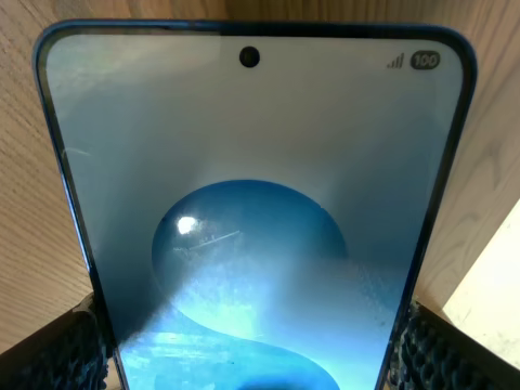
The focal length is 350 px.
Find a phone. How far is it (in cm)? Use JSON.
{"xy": [255, 137], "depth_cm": 6.5}
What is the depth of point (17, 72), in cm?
12.2
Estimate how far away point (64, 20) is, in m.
0.116
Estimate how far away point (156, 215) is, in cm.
7.3
